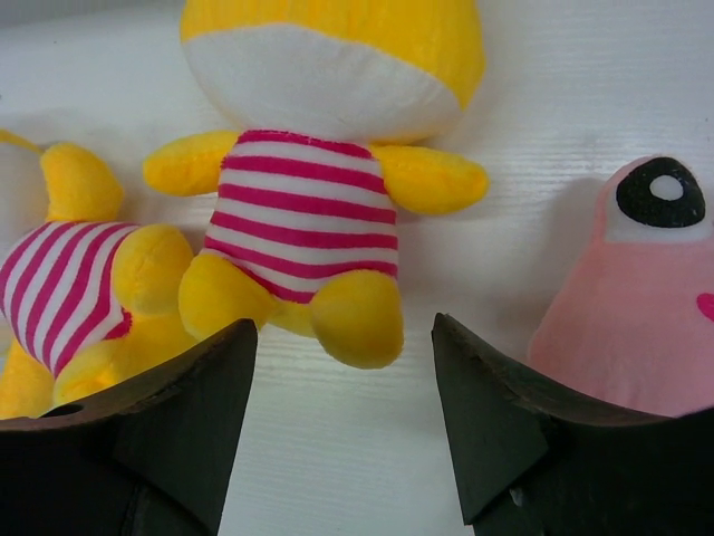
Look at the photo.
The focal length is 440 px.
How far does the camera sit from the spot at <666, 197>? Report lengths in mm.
144 mm
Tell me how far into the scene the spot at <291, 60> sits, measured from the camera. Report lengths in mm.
143 mm
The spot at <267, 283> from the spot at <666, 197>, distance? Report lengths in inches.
5.6 in
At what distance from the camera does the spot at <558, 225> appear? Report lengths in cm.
20.5 cm
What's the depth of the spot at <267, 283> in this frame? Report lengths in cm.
16.9 cm
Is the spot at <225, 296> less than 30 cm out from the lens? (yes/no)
Yes
